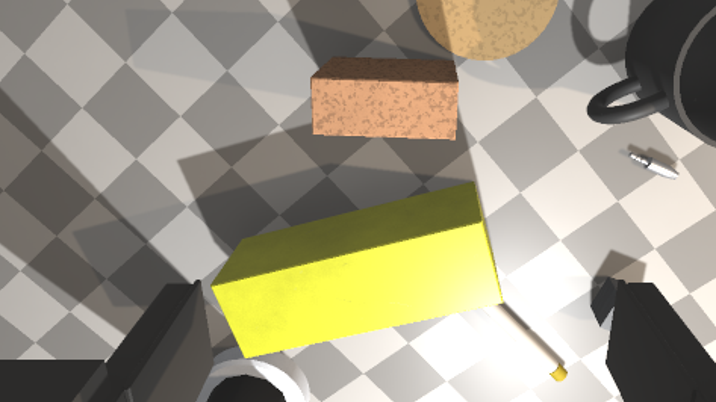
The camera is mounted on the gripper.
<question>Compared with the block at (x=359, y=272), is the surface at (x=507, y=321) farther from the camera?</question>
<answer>yes</answer>
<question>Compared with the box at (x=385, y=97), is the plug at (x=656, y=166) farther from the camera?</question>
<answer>yes</answer>
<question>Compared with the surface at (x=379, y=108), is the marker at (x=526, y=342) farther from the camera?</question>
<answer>yes</answer>
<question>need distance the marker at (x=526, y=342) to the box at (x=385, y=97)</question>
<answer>23.2 cm</answer>
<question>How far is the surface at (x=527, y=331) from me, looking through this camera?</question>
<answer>42.1 cm</answer>
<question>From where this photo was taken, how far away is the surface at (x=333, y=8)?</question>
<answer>35.2 cm</answer>
